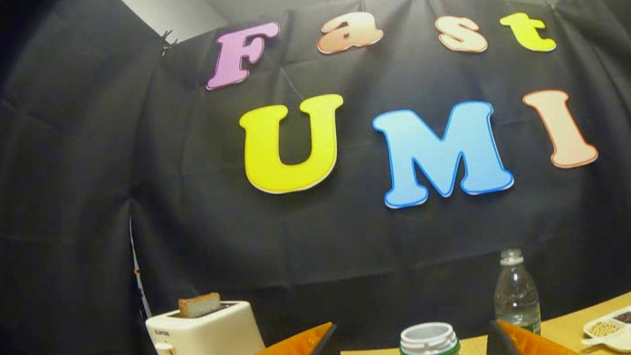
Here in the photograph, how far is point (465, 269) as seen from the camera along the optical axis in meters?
0.58

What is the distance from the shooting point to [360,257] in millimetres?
655

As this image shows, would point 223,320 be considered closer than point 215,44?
Yes

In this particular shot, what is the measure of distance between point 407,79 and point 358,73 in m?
0.15

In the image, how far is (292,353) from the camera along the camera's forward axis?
10.7cm

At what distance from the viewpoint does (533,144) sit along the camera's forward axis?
63.3cm

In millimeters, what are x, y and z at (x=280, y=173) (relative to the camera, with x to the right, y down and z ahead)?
(-93, -13, 773)

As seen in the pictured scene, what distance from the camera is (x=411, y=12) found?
35.78 inches

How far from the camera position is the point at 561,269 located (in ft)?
1.66

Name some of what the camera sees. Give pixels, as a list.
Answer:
- clear water bottle (516, 292)

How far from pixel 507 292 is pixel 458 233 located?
0.39 metres

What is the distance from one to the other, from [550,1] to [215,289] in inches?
68.72

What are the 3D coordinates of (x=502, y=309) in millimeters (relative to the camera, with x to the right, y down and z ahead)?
(195, 166, 245)

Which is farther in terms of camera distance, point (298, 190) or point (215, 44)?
point (215, 44)

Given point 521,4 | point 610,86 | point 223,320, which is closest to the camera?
point 223,320

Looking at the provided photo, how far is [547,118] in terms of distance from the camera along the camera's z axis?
639mm

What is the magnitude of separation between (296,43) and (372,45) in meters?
0.27

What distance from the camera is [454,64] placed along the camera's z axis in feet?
2.57
